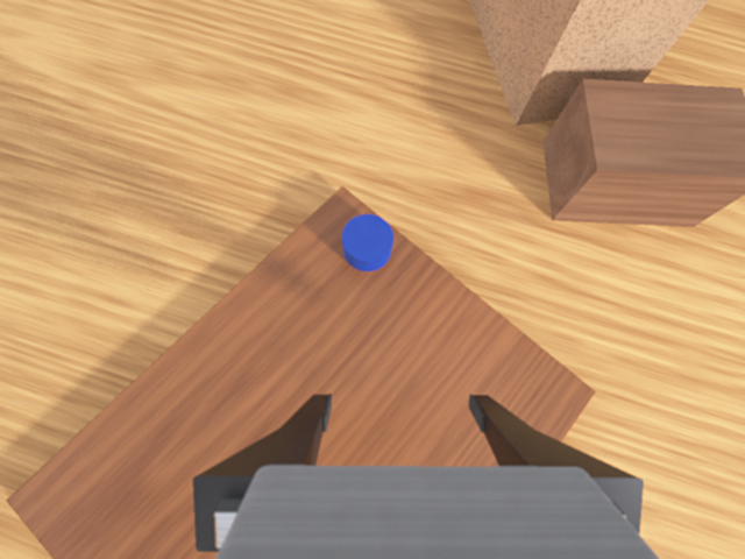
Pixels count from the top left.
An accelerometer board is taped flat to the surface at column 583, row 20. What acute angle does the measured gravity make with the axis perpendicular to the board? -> 90 deg
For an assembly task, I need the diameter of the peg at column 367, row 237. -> 1 inch
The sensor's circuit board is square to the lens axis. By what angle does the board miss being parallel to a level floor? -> 20 deg
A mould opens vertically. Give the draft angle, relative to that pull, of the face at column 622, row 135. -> 90 deg
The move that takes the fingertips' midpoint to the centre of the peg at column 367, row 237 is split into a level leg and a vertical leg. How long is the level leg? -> 3 inches
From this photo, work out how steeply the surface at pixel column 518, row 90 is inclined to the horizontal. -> 90 deg
